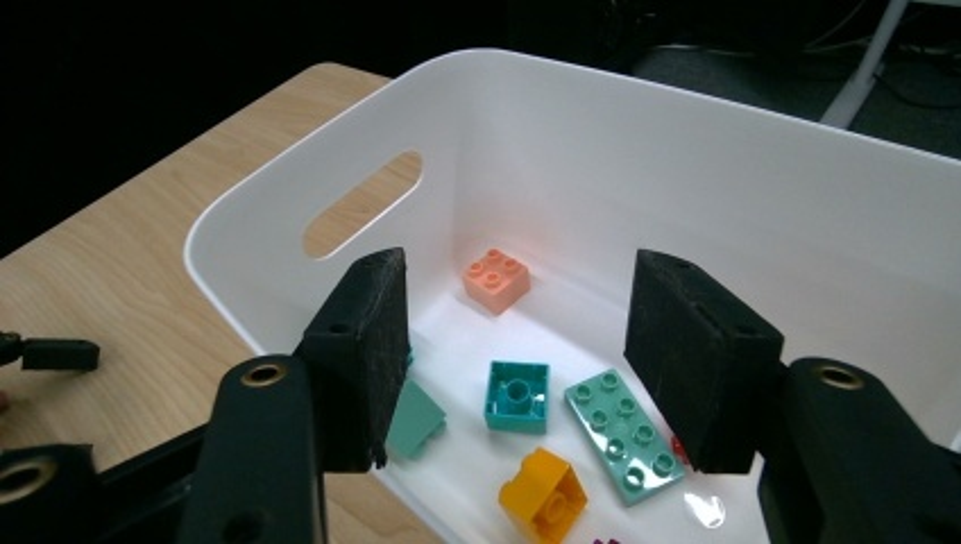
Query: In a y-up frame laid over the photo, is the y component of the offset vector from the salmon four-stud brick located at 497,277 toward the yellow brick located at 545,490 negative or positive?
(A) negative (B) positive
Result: (A) negative
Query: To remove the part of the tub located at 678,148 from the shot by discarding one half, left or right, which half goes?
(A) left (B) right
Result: (B) right
